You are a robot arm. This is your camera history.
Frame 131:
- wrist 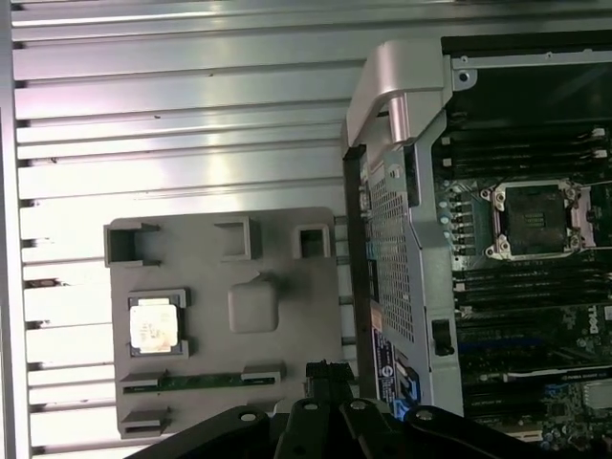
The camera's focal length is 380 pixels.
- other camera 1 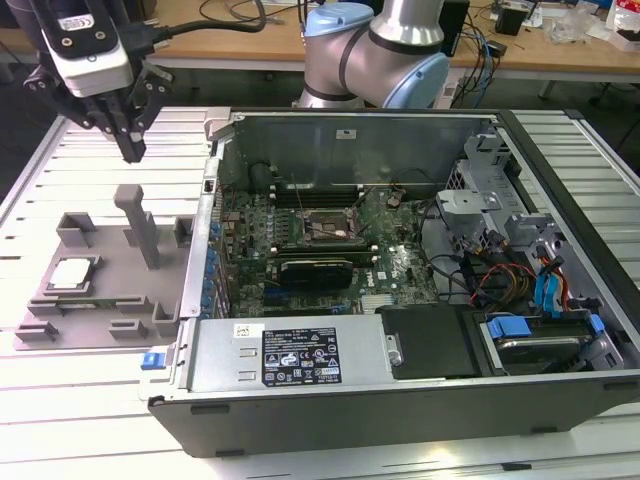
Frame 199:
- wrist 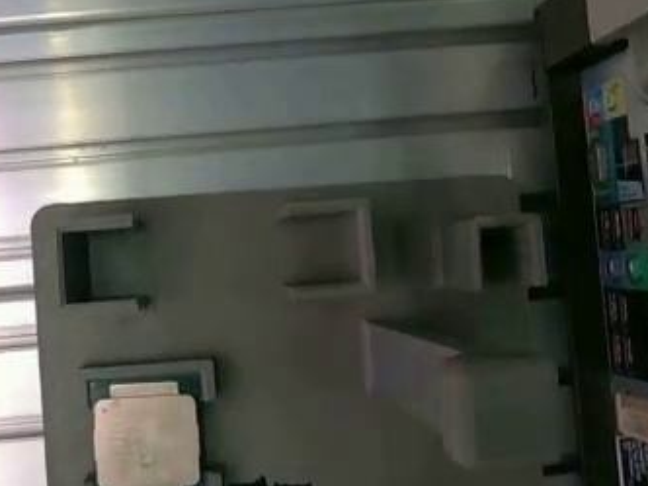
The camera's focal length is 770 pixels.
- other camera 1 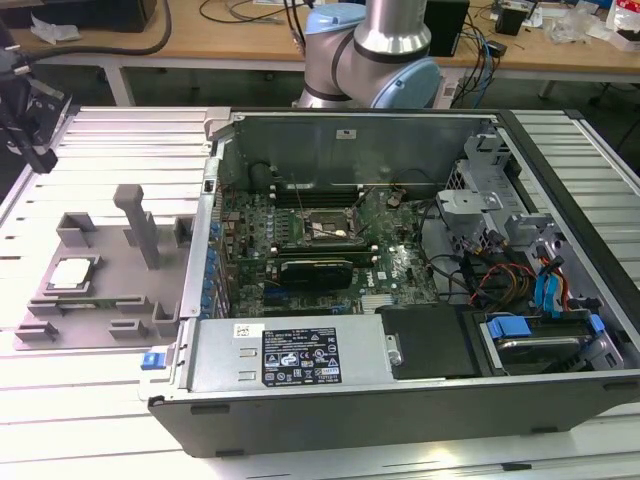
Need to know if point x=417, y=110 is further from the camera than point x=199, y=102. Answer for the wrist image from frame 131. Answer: No
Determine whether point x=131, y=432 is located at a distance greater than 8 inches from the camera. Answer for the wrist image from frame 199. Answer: Yes
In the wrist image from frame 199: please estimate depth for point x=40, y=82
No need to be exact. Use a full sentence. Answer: The depth of point x=40, y=82 is 13 inches.
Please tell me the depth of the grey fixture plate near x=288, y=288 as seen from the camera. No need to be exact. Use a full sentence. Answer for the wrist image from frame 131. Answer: The grey fixture plate near x=288, y=288 lies at roughly 14 inches from the camera.
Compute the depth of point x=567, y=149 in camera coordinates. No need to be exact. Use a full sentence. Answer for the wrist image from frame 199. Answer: Point x=567, y=149 is at a depth of 14 inches.
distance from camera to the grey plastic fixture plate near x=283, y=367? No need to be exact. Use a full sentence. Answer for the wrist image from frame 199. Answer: The camera is separated from the grey plastic fixture plate near x=283, y=367 by 13 inches.
